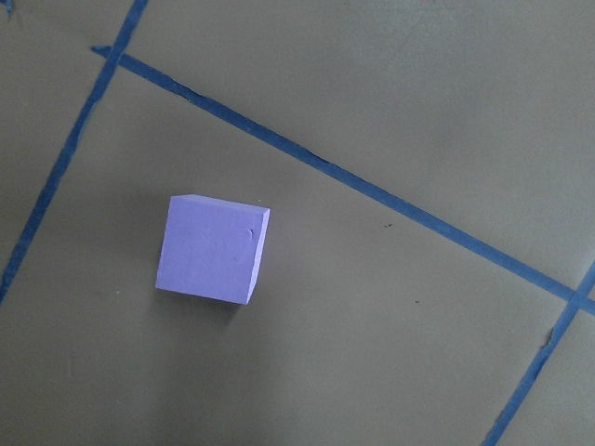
> how far away is point (304, 396) from the camera in this shot
(in centimeters)
around 34.2 cm
> how far away is point (121, 366) from the camera in this shot
(in centimeters)
around 34.0 cm
> how far away is point (58, 342) from the camera in this shot
(in centimeters)
around 33.8 cm
> how far away is point (305, 59) from the camera in this shot
(in centimeters)
around 31.8 cm
> how far away is point (341, 76) from the camera in this shot
(in centimeters)
around 31.9 cm
